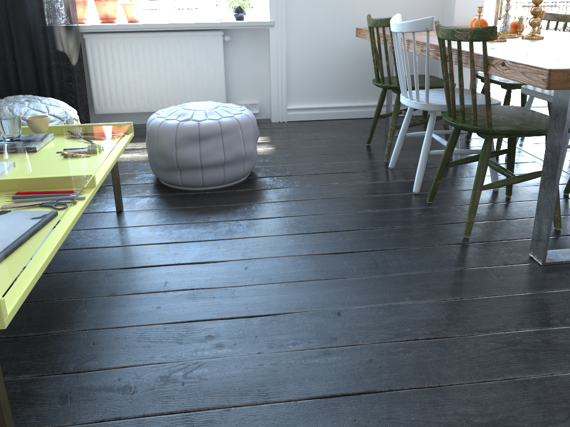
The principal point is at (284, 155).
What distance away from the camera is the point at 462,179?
2.58 meters

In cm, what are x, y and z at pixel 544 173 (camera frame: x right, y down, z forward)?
(91, 7, 171)

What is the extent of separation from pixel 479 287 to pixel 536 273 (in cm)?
24

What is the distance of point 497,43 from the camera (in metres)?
2.26

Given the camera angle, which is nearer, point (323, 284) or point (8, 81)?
point (323, 284)

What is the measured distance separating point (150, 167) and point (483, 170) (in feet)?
5.97

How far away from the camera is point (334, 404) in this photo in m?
1.17

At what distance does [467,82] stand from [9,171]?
323 inches

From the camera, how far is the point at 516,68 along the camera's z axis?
1593mm

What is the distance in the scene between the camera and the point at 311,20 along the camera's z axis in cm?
367

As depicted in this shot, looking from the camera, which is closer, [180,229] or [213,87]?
[180,229]

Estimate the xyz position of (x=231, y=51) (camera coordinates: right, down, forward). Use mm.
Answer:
(-410, -797, 3782)

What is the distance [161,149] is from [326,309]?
50.1 inches

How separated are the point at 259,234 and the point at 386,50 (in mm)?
1344

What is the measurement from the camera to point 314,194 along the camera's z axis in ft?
7.95

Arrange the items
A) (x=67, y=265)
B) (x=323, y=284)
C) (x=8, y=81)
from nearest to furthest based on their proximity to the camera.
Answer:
(x=323, y=284)
(x=67, y=265)
(x=8, y=81)

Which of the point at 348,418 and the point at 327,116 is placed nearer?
the point at 348,418

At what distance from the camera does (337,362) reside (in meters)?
1.30

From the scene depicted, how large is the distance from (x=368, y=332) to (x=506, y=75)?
0.96 meters

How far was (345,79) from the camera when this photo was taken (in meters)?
3.84

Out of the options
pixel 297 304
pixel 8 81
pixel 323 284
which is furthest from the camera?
pixel 8 81

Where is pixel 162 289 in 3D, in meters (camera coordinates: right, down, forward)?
(-0.41, 0.45, 1.65)

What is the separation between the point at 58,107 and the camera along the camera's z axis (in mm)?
2952
